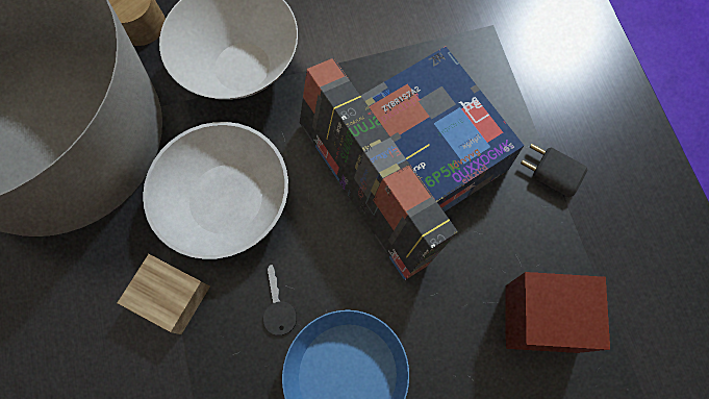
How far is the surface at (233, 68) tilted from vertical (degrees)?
90

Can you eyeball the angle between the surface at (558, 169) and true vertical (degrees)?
90

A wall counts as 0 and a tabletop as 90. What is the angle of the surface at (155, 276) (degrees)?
90

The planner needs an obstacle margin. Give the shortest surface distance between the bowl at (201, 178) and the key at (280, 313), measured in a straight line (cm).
3

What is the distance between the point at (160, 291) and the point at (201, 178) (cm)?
11

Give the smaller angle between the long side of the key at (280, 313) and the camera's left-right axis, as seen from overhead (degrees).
87

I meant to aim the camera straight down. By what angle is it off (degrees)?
17

